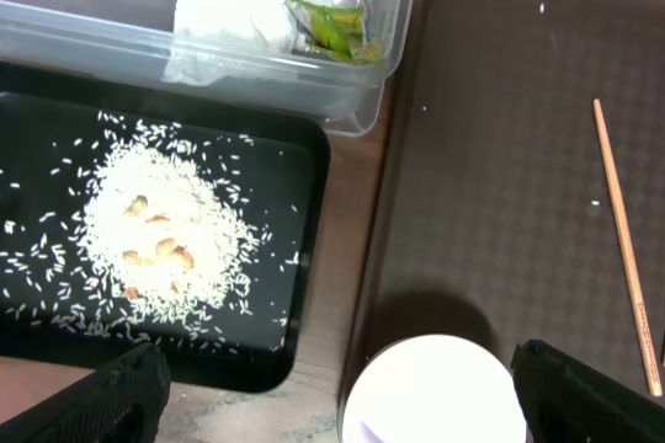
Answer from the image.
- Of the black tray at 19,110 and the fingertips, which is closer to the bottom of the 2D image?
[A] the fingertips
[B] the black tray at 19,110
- [A] the fingertips
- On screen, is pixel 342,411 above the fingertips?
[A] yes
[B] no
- [B] no
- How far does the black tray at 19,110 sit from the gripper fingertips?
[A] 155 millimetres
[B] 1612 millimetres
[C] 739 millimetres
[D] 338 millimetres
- [D] 338 millimetres
